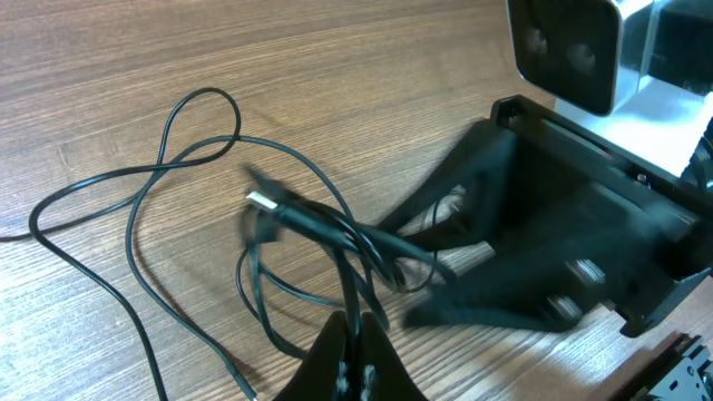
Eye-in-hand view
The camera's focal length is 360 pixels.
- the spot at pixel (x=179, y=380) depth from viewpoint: 28.1 centimeters.
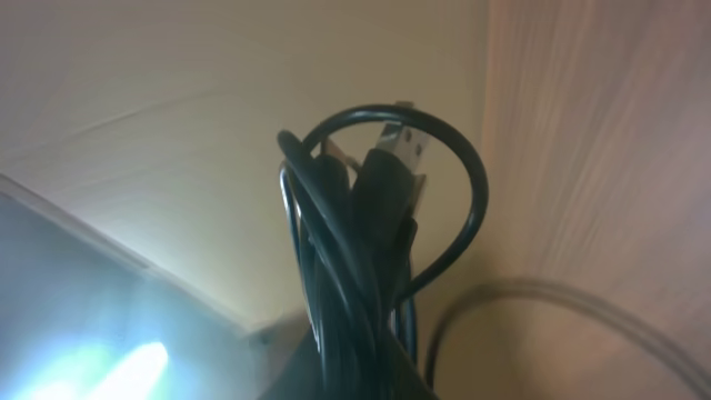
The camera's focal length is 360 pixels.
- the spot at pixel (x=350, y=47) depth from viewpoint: 47.3 centimeters.
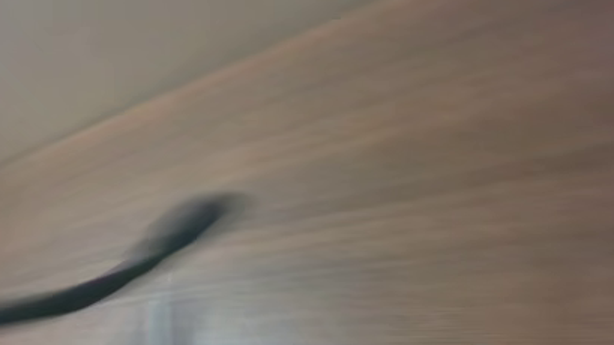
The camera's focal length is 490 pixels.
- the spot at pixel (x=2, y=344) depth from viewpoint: 40.6 centimeters.
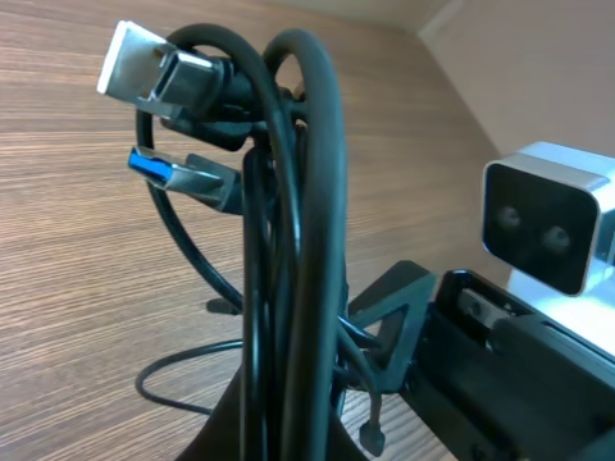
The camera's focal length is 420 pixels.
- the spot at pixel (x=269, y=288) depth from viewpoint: 7.5 centimeters.
